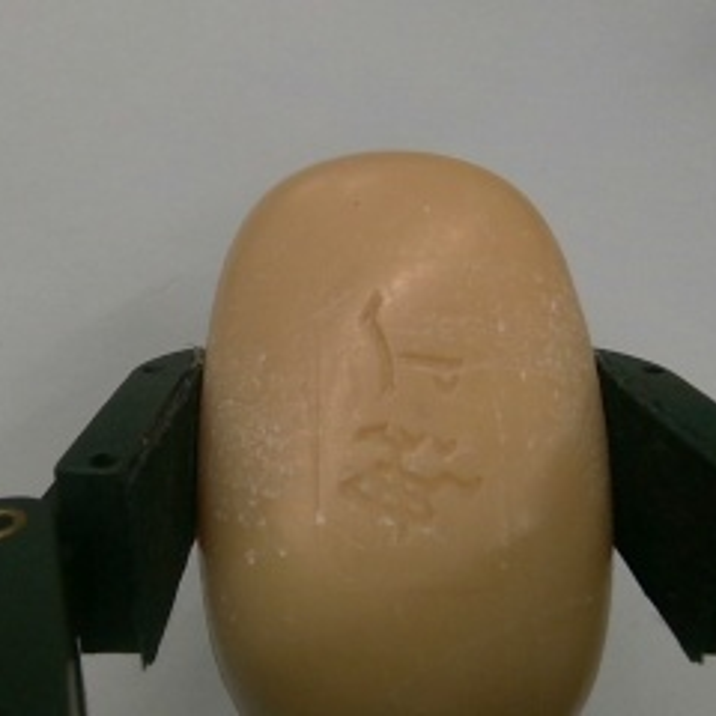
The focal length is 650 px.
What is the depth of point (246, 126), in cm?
23.0
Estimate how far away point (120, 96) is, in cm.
23.7
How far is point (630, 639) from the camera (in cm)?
14.7
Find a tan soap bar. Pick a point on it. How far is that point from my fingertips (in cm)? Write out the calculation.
Where the fingertips would meet: at (380, 401), depth ≈ 11.4 cm
Tan soap bar: at (407, 487), depth ≈ 7.3 cm
Ahead = object depth - fingertip depth = 7.3 - 11.4 = -4.1 cm
Right of the fingertips ≈ 0.0 cm
Down from the fingertips ≈ 0.7 cm
Distance = √(ahead² + right² + down²) = √((-4.1)² + 0.0² + 0.7²) = 4.2 cm
